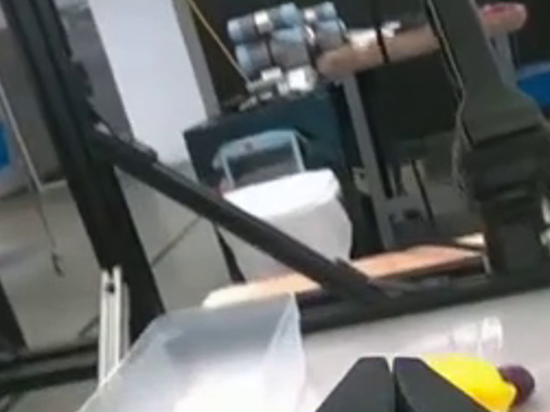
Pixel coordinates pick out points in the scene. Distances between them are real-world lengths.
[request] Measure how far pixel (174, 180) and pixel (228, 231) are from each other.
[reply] Looks like 0.07 metres.
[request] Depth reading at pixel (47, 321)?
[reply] It's roughly 3.31 metres from the lens.
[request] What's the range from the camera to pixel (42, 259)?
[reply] The camera is 4.18 metres from pixel (42, 259).
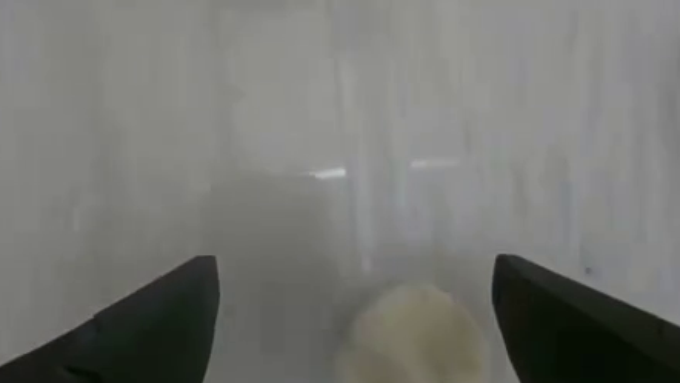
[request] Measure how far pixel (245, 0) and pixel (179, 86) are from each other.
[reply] Looks like 0.03 metres.
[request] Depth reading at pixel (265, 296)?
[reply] It's roughly 0.12 metres from the lens.
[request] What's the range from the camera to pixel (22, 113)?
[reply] The camera is 0.11 metres from pixel (22, 113).
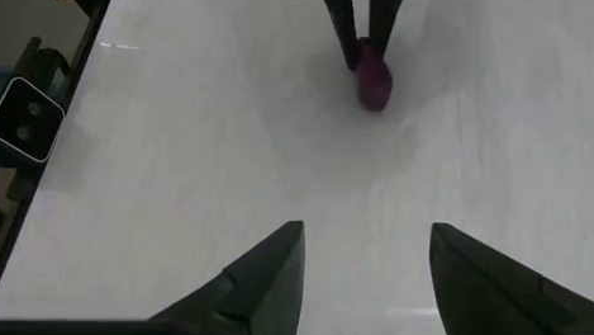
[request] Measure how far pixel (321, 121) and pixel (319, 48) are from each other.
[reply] Looks like 0.06 metres.
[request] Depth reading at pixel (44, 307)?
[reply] It's roughly 0.23 metres from the lens.
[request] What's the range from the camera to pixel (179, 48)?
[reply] The camera is 0.31 metres from pixel (179, 48).
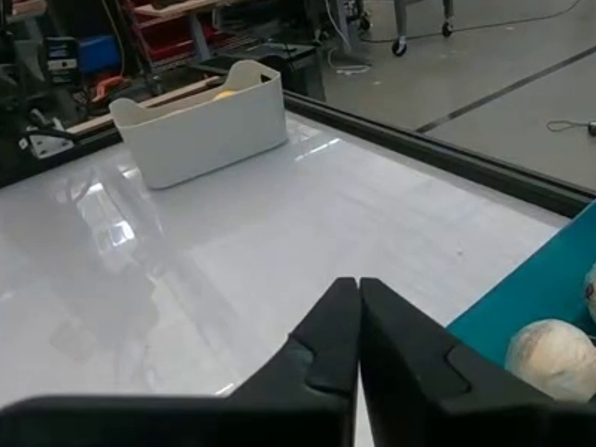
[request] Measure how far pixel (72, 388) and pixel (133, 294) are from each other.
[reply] Looks like 0.09 metres.
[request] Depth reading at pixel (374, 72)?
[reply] It's roughly 3.49 metres from the lens.
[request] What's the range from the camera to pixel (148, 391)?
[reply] The camera is 0.31 metres from pixel (148, 391).
